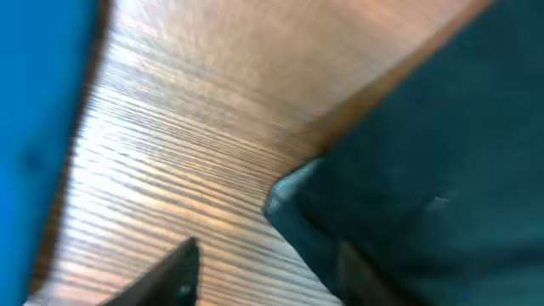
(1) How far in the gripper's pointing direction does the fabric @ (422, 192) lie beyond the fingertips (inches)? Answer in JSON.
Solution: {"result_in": 3.5}
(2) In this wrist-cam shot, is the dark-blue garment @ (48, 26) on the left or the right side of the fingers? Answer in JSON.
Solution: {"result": "left"}
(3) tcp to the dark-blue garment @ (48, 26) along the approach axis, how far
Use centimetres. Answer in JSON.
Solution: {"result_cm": 5.6}
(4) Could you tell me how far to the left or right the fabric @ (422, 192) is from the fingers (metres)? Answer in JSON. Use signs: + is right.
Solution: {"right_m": 0.104}
